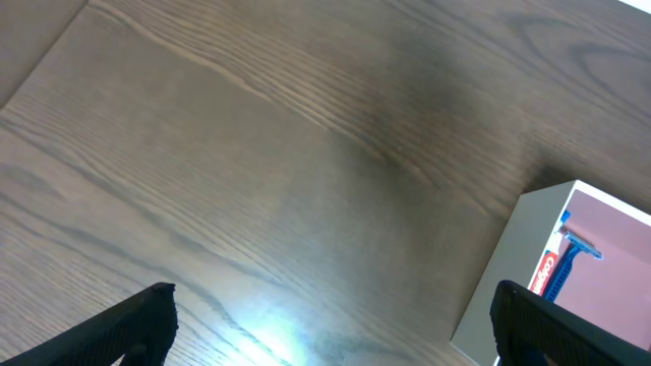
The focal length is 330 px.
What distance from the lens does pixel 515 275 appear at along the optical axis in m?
0.307

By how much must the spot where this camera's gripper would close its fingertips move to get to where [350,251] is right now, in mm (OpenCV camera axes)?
(27, 43, 280)

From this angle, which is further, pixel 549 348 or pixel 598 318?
pixel 598 318

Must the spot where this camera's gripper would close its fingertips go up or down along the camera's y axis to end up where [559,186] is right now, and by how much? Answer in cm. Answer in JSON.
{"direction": "up", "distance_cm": 3.1}

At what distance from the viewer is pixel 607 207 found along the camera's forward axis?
0.307 meters

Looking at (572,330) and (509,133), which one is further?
(509,133)

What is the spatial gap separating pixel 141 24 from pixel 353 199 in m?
0.359

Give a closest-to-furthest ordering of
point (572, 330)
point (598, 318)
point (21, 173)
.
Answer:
point (572, 330) → point (598, 318) → point (21, 173)

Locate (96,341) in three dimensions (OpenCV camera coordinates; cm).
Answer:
(-4.9, 3.3, 6.8)

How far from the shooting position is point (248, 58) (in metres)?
0.420

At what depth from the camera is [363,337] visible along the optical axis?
358mm

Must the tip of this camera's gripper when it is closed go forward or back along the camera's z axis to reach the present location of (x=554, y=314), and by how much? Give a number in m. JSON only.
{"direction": "back", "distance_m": 0.025}

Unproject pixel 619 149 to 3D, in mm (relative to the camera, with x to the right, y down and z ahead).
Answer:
(356, -41, 398)

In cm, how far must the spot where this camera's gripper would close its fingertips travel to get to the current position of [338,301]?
28.7

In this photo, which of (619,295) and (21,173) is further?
(21,173)

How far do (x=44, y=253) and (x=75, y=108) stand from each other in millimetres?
178

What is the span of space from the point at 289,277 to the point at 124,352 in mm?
300

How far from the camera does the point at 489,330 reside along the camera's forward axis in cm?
30.4

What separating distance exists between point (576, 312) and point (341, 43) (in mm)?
418

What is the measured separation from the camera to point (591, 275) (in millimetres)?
367

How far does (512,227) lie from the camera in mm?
363

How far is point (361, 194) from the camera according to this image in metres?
0.387

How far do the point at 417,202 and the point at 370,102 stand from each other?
136mm

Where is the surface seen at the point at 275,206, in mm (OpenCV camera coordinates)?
(-61, 27, 385)

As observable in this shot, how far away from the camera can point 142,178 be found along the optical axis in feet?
1.284

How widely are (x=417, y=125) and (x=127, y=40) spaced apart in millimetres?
389

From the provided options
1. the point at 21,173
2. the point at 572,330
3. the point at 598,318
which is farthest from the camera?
the point at 21,173
